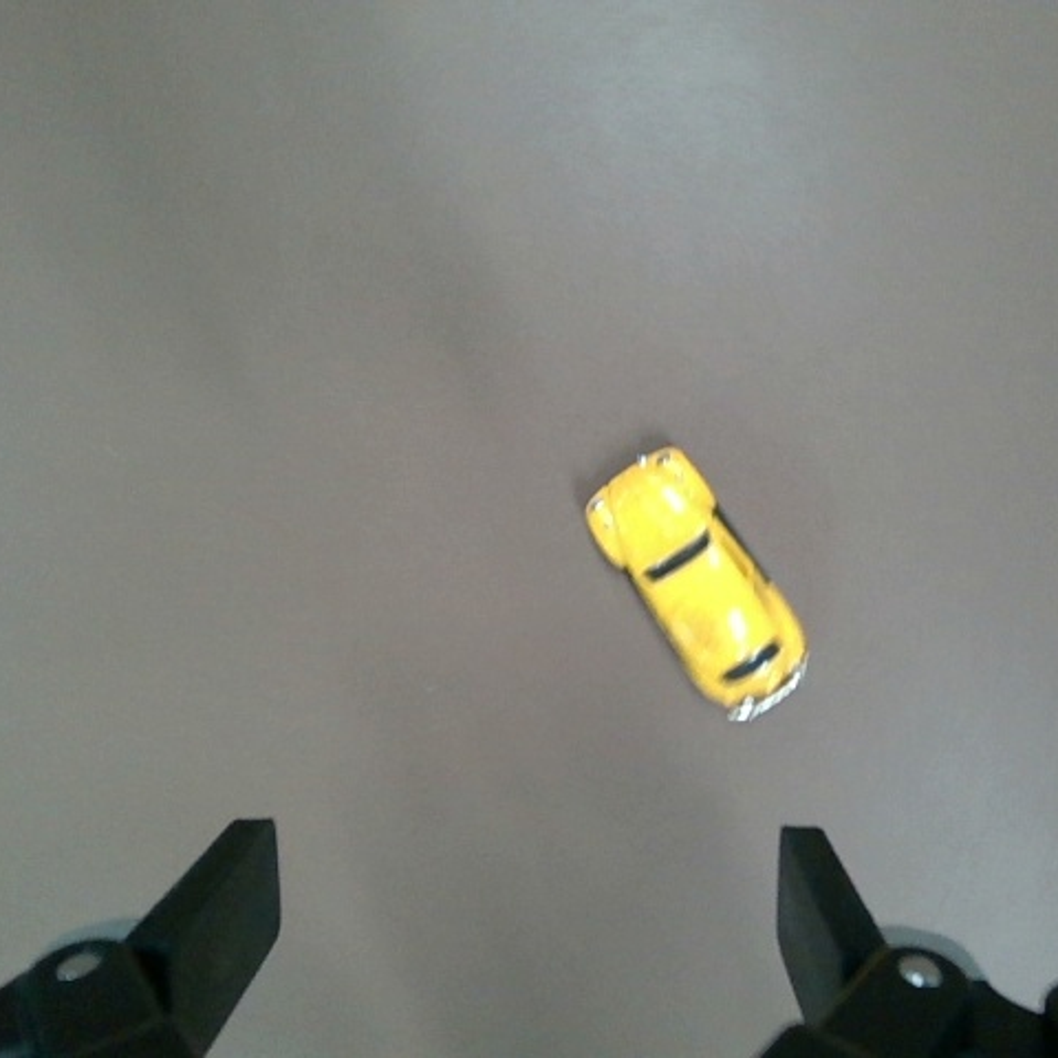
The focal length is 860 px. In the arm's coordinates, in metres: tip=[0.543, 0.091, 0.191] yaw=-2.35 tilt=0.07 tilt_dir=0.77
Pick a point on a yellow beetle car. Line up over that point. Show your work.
Yellow beetle car: pixel (657, 523)
Where the gripper would land: (594, 621)
Error right in the image ≈ 0.026 m
Error up in the image ≈ 0.045 m
Image right, in the arm's axes = (cos(yaw), sin(yaw)) = (cos(-2.35), sin(-2.35)) = (-0.703, -0.711)
Image up, in the arm's axes = (-sin(yaw), cos(yaw)) = (0.711, -0.703)
Move = error right · image right + error up · image up = 0.026 · (-0.703, -0.711) + 0.045 · (0.711, -0.703) = (0.014, -0.050) m
Target = tip + move = (0.543, 0.091) + (0.014, -0.050) = (0.557, 0.041) m
Length of the move = √(0.014² + (-0.050)²) = 0.052 m
Lined up before the move (within 0.02 m)? 0.052 ≥ 0.02, so no
